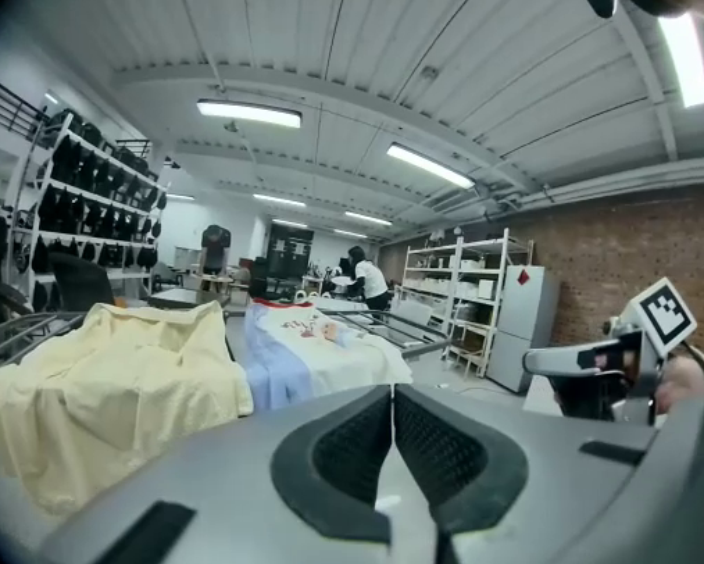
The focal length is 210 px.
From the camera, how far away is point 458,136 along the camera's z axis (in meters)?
1.938

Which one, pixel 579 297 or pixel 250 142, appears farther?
pixel 250 142

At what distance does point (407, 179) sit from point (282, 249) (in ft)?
11.773

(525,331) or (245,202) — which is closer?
(525,331)

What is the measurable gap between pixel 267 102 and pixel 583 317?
15.125 ft

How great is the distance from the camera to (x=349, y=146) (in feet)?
9.382

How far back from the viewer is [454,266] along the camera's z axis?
3.304 m

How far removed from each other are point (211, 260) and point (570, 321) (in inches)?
199.97

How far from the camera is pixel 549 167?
180.6cm

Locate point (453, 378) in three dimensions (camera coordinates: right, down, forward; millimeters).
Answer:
(1244, 1240, 2296)

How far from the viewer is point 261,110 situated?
1.754 metres

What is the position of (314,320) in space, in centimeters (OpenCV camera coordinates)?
(-12.6, 12.7, 69.6)

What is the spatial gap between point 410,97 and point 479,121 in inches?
31.17

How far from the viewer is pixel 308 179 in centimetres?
428.2

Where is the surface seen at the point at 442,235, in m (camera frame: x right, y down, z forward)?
(1.819, -0.964, 3.932)

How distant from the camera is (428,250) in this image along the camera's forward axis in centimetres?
419.9

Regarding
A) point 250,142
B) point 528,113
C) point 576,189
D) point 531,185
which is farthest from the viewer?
point 250,142

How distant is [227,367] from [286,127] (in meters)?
3.328

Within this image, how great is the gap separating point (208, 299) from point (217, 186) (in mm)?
4303

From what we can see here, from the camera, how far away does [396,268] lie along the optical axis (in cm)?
605.8

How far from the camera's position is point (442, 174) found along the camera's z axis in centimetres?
232.5

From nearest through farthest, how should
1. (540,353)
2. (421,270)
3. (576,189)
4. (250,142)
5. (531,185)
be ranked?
1. (540,353)
2. (576,189)
3. (531,185)
4. (250,142)
5. (421,270)
